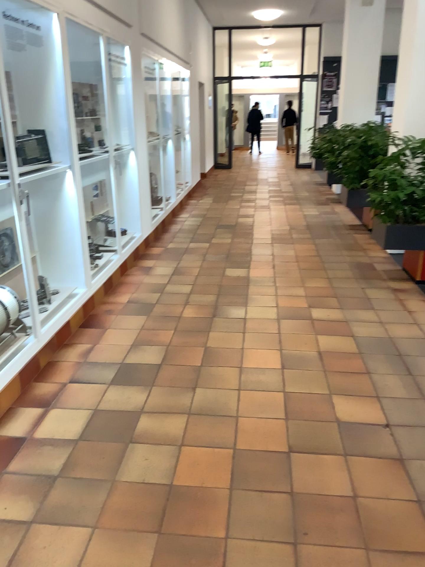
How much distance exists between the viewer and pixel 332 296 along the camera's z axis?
3963mm

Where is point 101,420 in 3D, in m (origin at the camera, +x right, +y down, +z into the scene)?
(-0.56, 0.74, 2.42)

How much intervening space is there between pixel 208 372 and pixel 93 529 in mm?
1213

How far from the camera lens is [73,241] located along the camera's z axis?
3676 millimetres

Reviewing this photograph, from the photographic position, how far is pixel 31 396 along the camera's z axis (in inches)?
104

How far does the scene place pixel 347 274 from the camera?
14.7ft

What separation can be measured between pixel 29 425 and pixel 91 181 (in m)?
2.91

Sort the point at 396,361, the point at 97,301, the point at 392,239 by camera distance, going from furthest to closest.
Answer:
the point at 392,239
the point at 97,301
the point at 396,361

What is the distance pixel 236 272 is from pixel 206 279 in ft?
1.13

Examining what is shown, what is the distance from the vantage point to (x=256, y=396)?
260 centimetres

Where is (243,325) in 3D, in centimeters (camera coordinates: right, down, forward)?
(23, 36, 346)

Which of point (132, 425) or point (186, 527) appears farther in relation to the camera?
point (132, 425)

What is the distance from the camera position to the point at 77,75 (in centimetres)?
439

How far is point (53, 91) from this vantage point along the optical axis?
3326 mm

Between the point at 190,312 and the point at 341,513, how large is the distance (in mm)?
2088

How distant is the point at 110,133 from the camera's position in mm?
4754

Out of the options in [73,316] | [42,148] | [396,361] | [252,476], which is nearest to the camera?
[252,476]

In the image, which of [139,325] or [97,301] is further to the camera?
[97,301]

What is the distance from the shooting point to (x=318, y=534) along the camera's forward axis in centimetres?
175

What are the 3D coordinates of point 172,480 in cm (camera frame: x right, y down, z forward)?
(-17, 87, 202)

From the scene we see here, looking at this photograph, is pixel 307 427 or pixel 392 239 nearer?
pixel 307 427

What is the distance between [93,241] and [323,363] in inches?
107

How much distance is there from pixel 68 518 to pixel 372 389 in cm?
169
